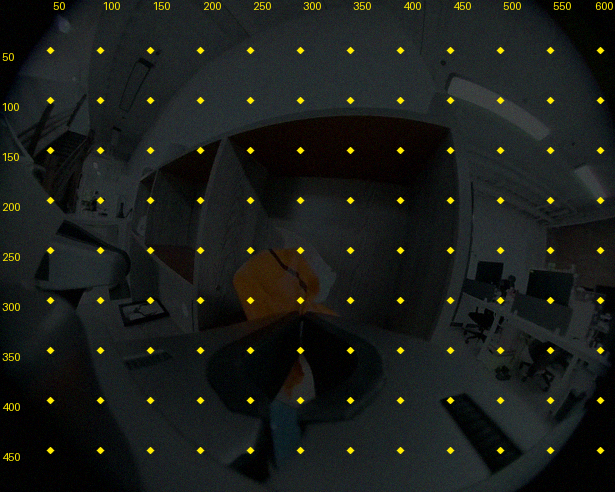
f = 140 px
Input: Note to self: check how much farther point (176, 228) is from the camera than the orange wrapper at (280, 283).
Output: Approx. 20.1 cm.
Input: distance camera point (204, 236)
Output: Approx. 15.7 cm.
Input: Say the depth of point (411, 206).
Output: Approx. 17.7 cm.
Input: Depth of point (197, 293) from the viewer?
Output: Approx. 15.6 cm.
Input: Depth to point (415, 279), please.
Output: Approx. 13.2 cm.
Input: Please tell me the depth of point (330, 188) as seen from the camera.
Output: Approx. 23.7 cm.
